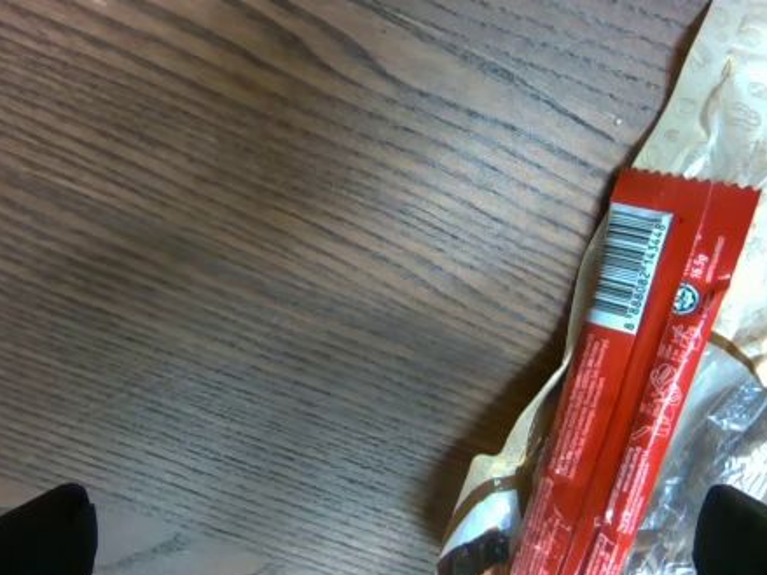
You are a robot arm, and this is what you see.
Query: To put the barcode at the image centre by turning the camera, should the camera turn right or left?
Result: Right
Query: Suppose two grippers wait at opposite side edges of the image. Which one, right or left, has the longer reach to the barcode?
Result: Left
